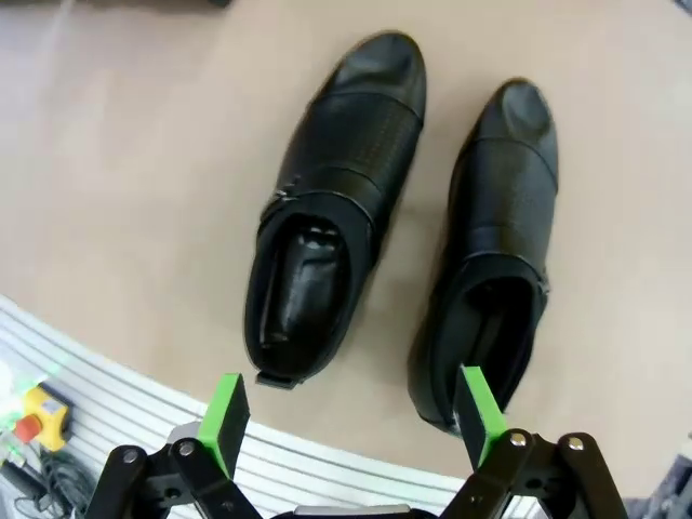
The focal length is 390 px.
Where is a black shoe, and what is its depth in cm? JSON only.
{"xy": [351, 148], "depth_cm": 24.1}
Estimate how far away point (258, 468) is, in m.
0.487
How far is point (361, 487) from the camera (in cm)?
48.3
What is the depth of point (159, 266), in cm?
32.1
